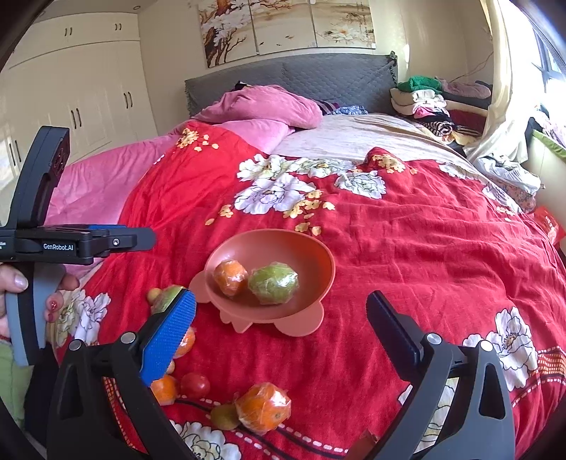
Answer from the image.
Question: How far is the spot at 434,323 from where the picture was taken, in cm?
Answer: ~15.0 cm

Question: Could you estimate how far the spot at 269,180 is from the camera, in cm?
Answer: ~48.8 cm

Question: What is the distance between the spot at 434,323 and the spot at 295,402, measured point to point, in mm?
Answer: ~142 mm

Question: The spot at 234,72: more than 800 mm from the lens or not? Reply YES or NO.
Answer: YES

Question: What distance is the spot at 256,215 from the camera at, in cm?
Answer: ~35.8 cm

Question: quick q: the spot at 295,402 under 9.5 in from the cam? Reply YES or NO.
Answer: YES

